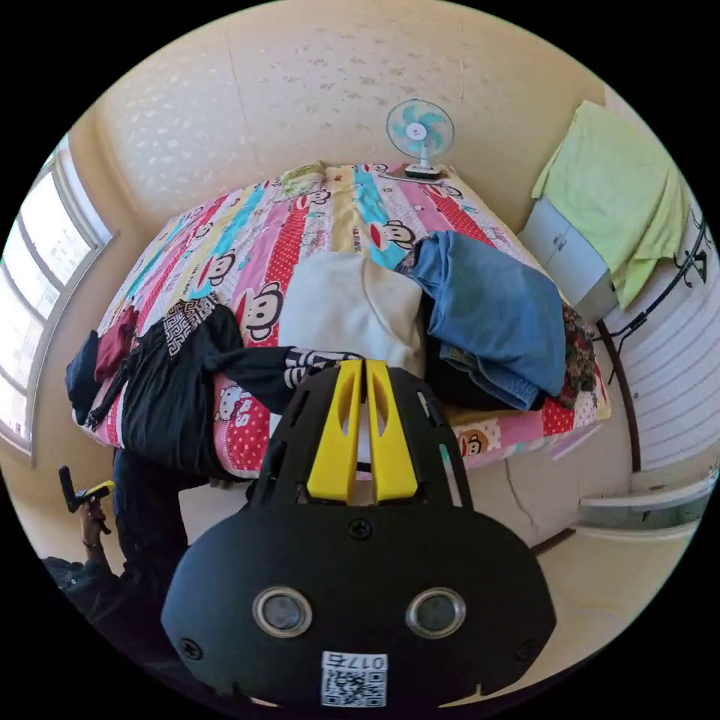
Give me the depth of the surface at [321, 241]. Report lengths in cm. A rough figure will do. 56 cm.
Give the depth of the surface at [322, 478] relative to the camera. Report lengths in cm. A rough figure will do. Somewhere near 6 cm.
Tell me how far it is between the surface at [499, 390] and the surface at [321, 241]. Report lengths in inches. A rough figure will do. Around 23 in, point to point.
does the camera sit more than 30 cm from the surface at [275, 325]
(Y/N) Y
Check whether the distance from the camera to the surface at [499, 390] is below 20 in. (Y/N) Y
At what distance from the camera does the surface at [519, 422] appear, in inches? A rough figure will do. I'd estimate 11 in.
